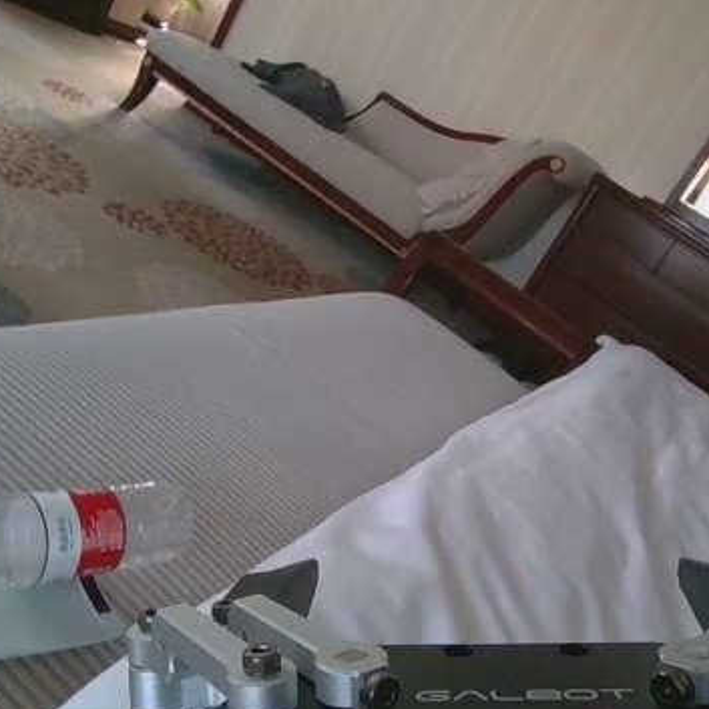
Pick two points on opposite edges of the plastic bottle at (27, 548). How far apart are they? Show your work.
Physical size ~ 6.0 cm
Opposite edges: (22, 495), (32, 585)
Size in pixels = sqrt((32 - 22)**2 + (585 - 495)**2) = 91 px
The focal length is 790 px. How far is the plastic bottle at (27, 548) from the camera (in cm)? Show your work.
Distance from the camera = focal length * physical size / size in pixels = 790 * 6.0 / 91 = 52.1 cm
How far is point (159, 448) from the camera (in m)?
0.773
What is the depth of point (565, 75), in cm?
346.5
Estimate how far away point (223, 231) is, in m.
2.788
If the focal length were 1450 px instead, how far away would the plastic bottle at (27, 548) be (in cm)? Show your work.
Distance from the camera = focal length * physical size / size in pixels = 1450 * 6.0 / 91 = 95.6 cm
